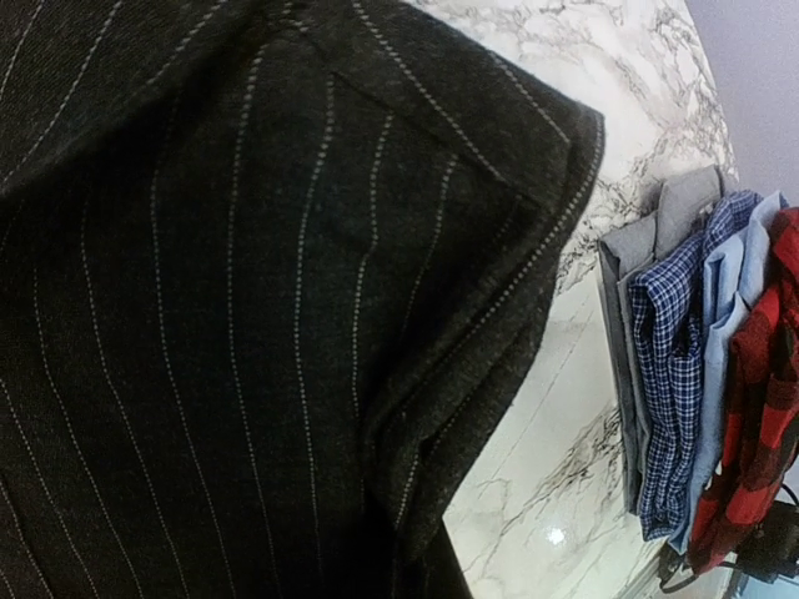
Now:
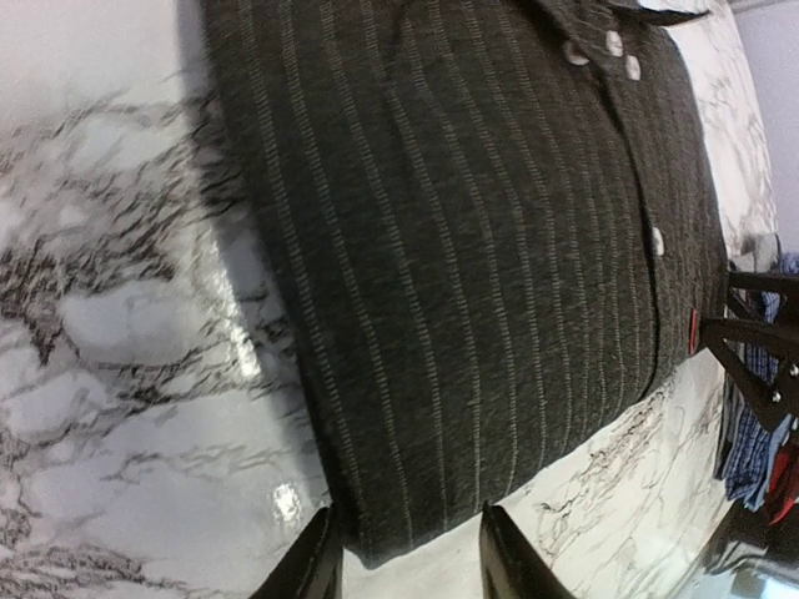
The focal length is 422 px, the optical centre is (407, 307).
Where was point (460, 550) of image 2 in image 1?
out of view
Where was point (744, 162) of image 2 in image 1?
[643, 78]
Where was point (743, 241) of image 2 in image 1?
[642, 196]
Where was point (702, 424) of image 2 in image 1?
[567, 476]
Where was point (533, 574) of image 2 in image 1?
on the gripper
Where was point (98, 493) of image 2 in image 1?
out of view
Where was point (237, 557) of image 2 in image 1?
out of view
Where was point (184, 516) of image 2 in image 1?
out of view
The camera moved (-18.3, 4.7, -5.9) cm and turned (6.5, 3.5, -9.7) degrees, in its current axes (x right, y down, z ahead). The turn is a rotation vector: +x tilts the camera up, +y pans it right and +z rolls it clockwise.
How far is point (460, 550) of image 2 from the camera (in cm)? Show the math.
Same point in image 1: out of view, so can't triangulate
Estimated depth ~ 15.4 cm
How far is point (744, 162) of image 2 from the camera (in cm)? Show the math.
Same point in image 1: (643, 78)
Lens distortion: too large to triangulate
Estimated depth ~ 34.4 cm
